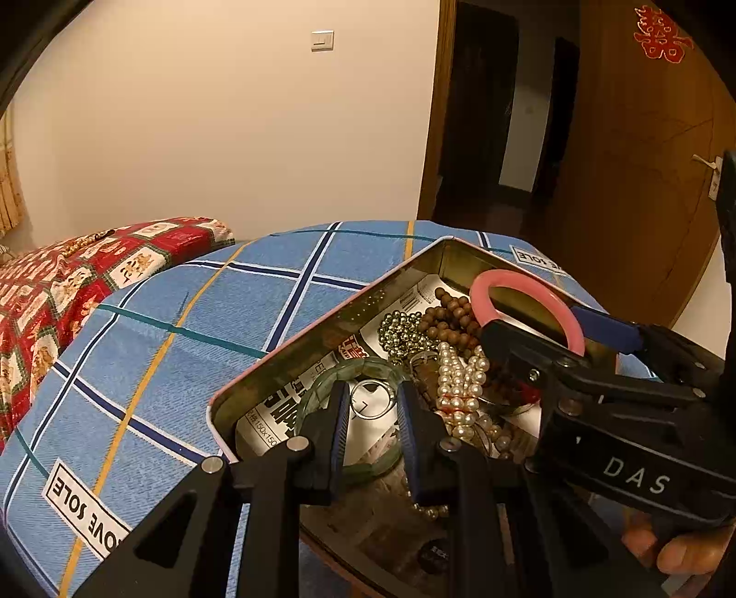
how far away is point (220, 450) from the camera in this shot
A. 0.25 metres B. 0.09 metres C. 0.18 metres D. 0.12 metres
=> D.
camera to point (405, 233) distance pls
A. 0.19 metres B. 0.39 metres C. 0.27 metres
=> C.
What's the depth to point (421, 469)?
A. 0.04 metres B. 0.07 metres
=> B.
Could you figure out which of point (275, 385) and point (299, 265) is farther away?
A. point (299, 265) B. point (275, 385)
=> A.
Is distance camera to point (544, 243) smaller than 3 metres?
A. Yes B. No
=> A.
Give an estimate of the distance between point (544, 243) and point (220, 450).
A. 1.79 metres B. 0.87 metres
=> A.
